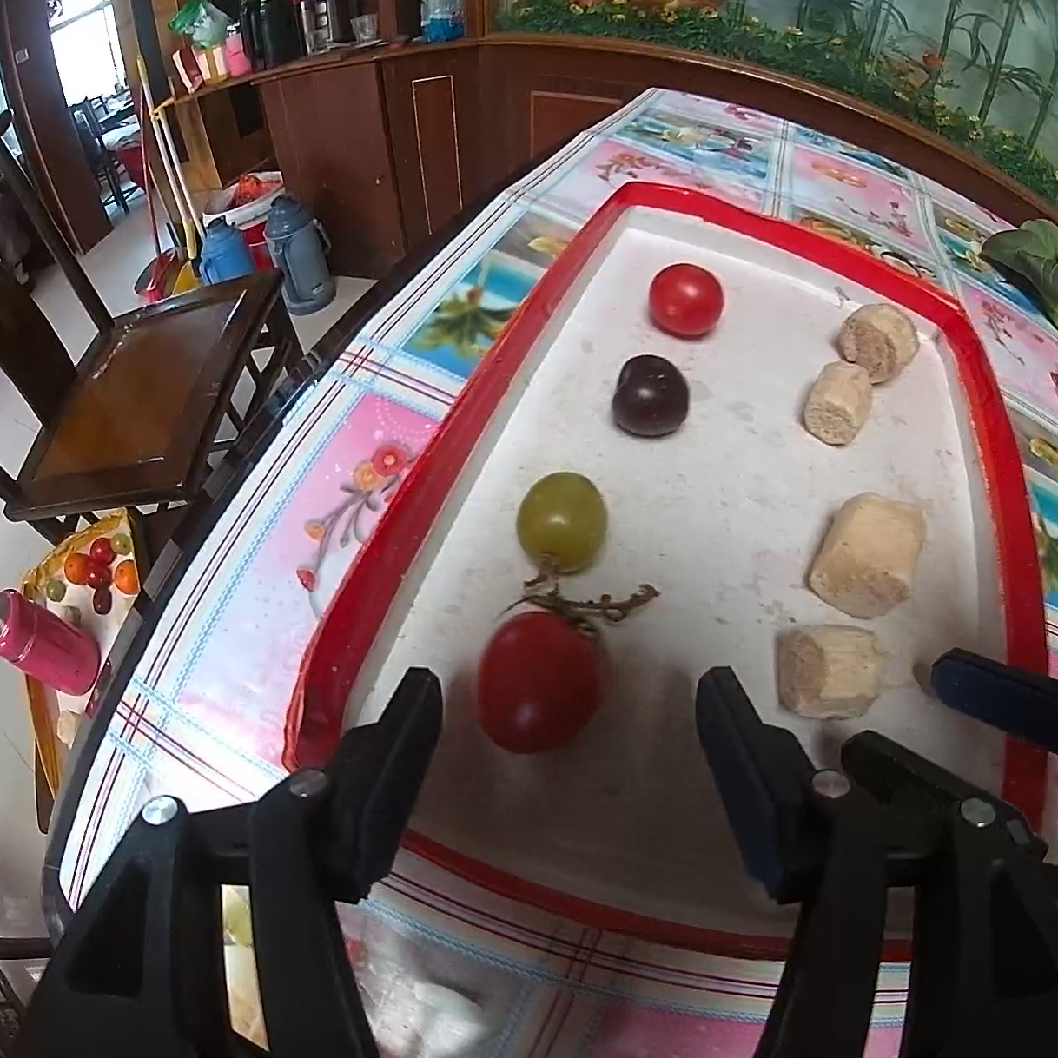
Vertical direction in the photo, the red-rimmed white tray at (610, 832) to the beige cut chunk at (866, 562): up.
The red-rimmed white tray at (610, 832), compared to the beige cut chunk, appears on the left side in the image.
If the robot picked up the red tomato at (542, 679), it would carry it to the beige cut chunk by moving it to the right in the frame.
